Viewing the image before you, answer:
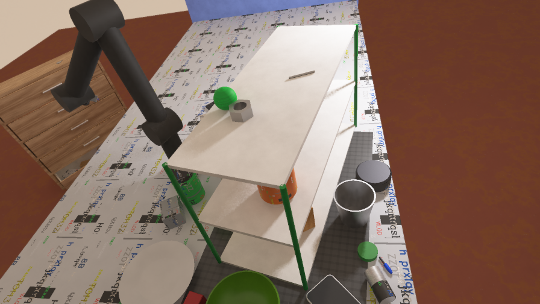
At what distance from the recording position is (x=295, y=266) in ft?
2.178

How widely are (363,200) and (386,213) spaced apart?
0.199ft

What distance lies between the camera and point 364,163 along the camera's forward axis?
803mm

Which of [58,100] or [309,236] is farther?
[58,100]

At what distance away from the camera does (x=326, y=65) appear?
641 millimetres

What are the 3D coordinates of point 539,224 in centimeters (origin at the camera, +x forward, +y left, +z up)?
(150.5, -128.4, -34.3)

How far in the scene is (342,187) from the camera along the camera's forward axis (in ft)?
2.348

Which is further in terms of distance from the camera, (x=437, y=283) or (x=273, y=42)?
(x=437, y=283)

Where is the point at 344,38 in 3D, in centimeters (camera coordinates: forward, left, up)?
(71.6, -16.9, 25.7)

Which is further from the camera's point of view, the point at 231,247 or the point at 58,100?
the point at 58,100

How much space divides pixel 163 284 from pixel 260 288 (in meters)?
0.224

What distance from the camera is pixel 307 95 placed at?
0.574 meters

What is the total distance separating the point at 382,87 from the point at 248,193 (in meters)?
2.218

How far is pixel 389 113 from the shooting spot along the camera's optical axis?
2.292 metres

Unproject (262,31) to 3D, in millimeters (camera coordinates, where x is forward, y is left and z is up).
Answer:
(1638, 39, 623)

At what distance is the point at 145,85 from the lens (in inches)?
29.53

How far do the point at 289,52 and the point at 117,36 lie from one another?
375 millimetres

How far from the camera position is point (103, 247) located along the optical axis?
0.800 m

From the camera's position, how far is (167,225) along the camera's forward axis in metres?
0.792

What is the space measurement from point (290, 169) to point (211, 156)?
0.434ft

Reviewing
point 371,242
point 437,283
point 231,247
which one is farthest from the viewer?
point 437,283

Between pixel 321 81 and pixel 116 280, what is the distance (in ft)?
2.074

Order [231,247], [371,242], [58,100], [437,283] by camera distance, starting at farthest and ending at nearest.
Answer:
[437,283] → [58,100] → [231,247] → [371,242]
